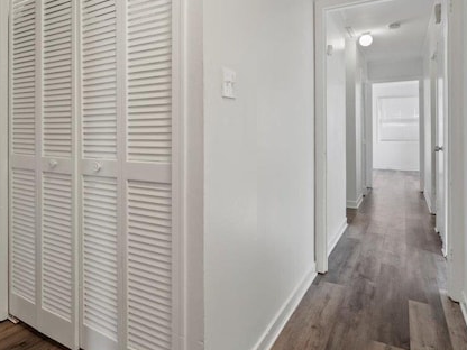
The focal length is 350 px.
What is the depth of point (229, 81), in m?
1.419
